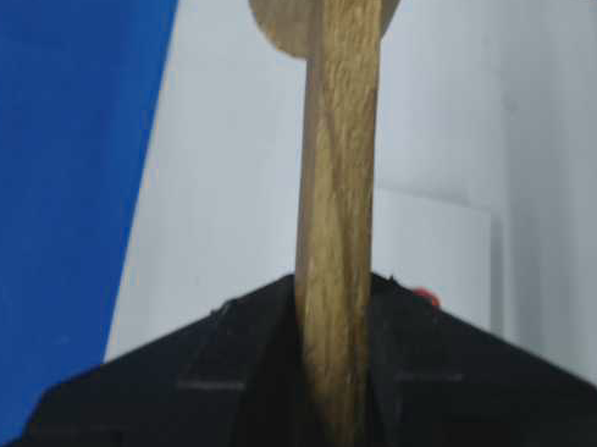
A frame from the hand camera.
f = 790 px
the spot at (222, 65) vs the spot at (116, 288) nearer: The spot at (116, 288).
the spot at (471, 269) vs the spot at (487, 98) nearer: The spot at (471, 269).
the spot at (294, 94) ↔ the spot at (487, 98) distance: 9 centimetres.
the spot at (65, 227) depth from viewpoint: 32 centimetres.
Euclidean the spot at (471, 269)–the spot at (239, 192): 10 centimetres.
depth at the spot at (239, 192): 33 centimetres.
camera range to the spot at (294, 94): 36 centimetres.
